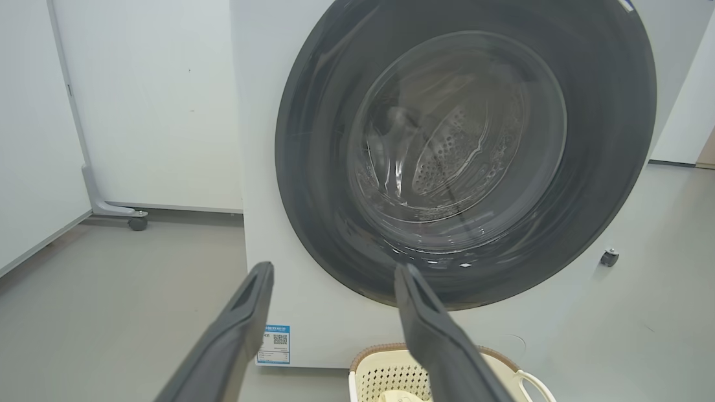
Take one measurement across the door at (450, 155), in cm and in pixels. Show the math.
Physical size ≈ 46.2 cm
Endpoints: (275, 155), (646, 155)
Apparent size = 646 - 275 = 371 px
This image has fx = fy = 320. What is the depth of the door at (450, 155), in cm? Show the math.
Distance = focal length * physical size / apparent size = 320 * 46.2 / 371 = 39.8 cm
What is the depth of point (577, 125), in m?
0.40
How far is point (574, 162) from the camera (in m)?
0.42
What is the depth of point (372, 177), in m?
0.47
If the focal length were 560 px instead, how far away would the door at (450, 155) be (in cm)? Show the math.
Distance = focal length * physical size / apparent size = 560 * 46.2 / 371 = 69.7 cm
